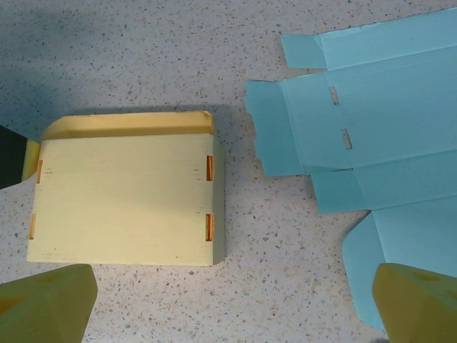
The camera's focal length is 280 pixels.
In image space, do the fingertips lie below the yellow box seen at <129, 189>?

yes

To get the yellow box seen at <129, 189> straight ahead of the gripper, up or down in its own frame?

down

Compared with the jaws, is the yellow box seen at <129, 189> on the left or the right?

left

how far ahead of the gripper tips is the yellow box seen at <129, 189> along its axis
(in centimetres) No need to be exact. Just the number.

13

